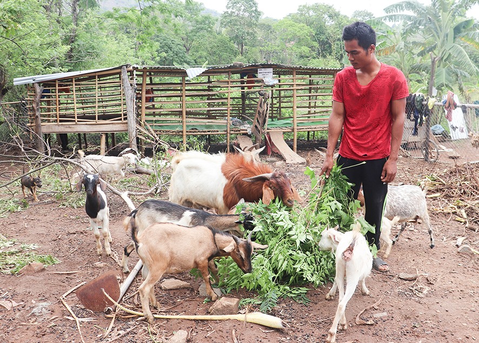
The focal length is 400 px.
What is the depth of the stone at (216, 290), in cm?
413.7
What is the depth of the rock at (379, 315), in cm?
376.6
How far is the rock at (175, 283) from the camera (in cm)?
433.2
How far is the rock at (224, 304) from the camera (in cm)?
369.3
